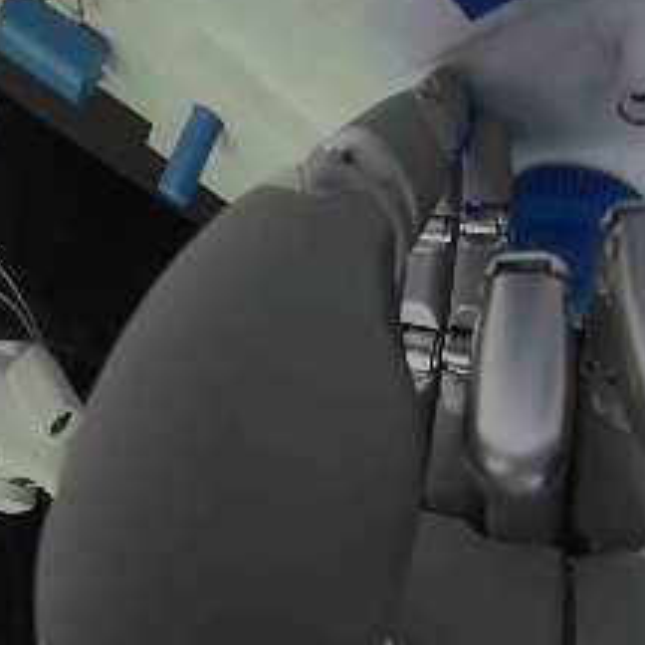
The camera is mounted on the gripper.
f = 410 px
The point at 237,19 is at a depth of 123 mm.
The z-distance from the camera to the point at 216,162 is 231 mm.
From where the picture was taken, the point at 123,94 is about 236 mm away.
The Euclidean distance from the point at 31,186 to the point at 383,64 measures 810 mm.
